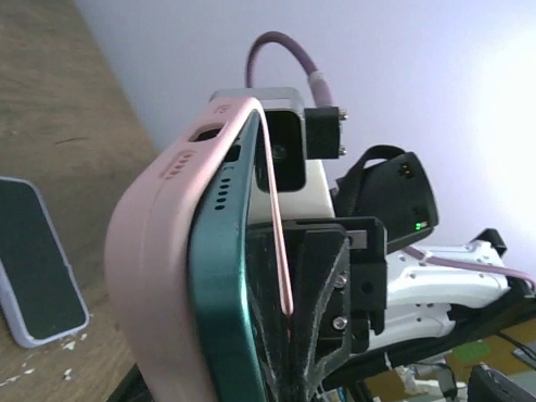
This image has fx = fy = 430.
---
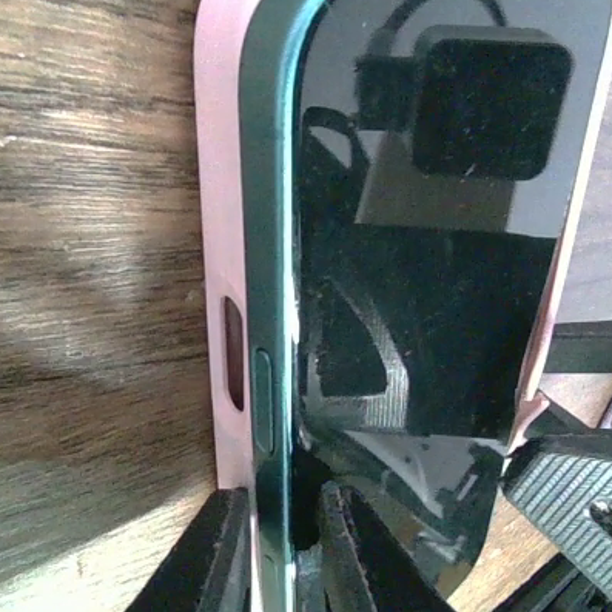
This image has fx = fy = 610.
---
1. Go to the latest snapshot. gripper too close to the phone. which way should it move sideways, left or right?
left
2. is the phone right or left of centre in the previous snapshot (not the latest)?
left
